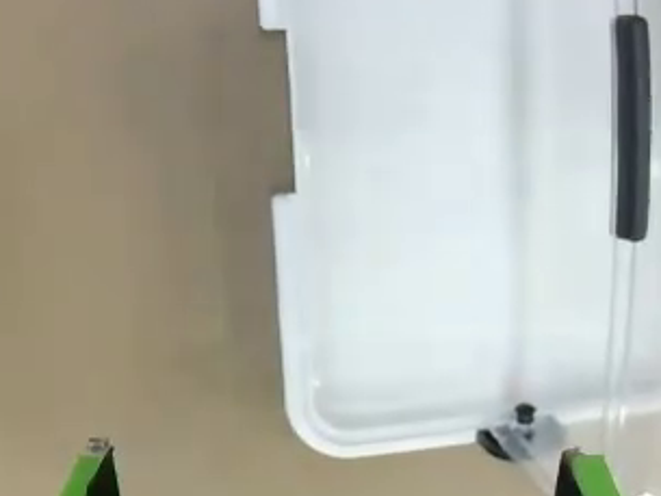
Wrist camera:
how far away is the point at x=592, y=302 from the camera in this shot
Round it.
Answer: 53 cm
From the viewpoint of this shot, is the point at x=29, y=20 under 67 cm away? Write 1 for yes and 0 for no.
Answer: 1
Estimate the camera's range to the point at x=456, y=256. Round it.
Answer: 51 cm
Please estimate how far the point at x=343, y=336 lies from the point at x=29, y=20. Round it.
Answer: 28 cm
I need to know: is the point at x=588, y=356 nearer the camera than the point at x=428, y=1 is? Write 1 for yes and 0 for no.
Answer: 0
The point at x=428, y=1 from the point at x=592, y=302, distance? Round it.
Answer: 23 cm
